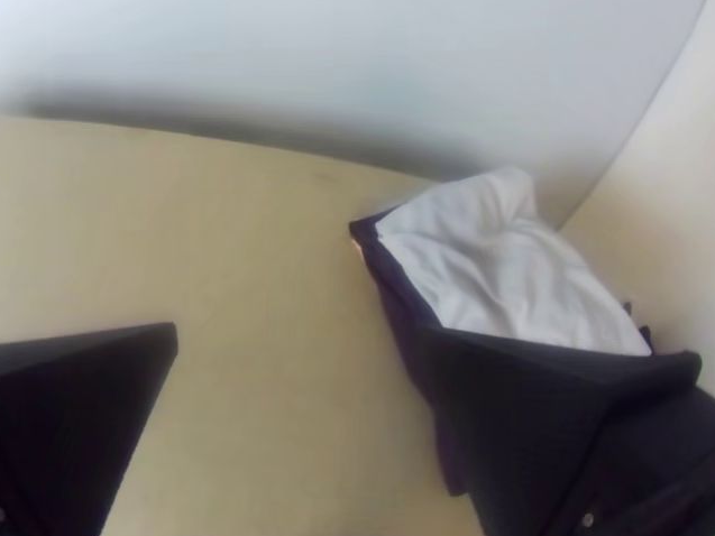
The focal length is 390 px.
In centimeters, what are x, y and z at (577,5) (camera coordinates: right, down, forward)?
(36.7, -39.0, 42.4)

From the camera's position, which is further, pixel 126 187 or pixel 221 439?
pixel 126 187

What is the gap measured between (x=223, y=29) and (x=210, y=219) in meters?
0.351

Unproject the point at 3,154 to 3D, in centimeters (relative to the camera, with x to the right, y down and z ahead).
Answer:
(-57.2, -17.8, 41.1)

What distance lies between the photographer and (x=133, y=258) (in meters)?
0.388

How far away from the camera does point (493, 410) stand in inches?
2.93

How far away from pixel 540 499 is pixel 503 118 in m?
0.708

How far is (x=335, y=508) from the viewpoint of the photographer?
12.15 inches

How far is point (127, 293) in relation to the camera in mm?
367

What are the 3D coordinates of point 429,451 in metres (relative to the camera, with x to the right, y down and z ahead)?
(0.077, 0.184, 0.353)

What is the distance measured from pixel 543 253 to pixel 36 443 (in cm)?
40.0

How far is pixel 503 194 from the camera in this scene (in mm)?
380

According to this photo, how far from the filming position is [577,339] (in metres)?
0.319

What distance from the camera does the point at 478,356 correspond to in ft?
0.265

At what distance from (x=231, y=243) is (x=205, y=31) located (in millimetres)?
398

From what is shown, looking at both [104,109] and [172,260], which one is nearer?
[172,260]

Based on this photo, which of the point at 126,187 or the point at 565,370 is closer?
the point at 565,370

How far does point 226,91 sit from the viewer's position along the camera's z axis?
638mm

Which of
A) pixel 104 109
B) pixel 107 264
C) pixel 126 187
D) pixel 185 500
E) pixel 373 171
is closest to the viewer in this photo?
pixel 185 500

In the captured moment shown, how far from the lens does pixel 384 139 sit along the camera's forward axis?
0.721 metres

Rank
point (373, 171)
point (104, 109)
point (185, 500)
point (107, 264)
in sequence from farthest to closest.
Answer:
point (104, 109) → point (373, 171) → point (107, 264) → point (185, 500)

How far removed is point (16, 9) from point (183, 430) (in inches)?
34.69

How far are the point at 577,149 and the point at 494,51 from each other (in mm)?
295
